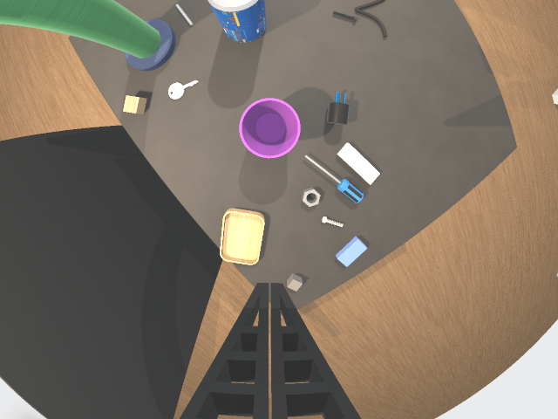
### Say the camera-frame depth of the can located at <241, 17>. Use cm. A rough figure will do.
around 23 centimeters

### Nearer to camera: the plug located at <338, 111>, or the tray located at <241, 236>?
the plug

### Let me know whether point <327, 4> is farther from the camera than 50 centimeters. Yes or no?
no

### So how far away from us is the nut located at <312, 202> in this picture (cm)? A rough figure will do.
around 40 centimeters

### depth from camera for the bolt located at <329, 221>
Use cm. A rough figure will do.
around 41 centimeters

